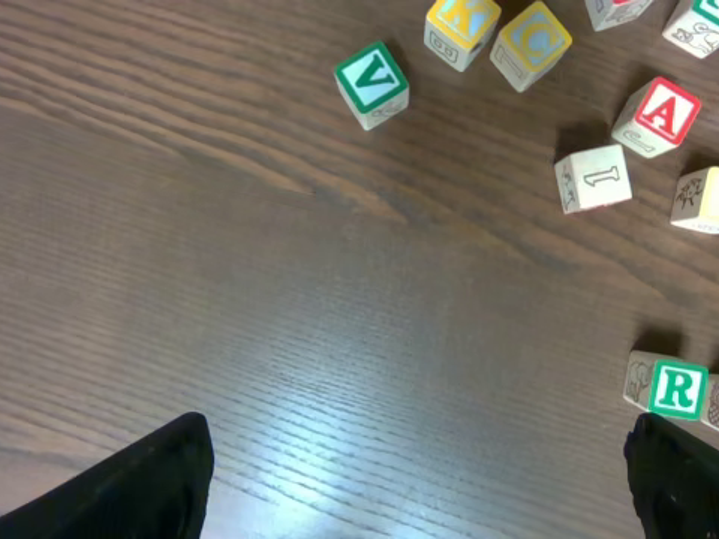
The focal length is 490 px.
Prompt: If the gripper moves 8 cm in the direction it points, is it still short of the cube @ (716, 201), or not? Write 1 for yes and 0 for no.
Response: 1

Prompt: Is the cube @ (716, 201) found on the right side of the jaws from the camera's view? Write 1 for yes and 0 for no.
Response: 1

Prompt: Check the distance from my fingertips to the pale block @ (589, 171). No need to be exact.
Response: about 21 cm

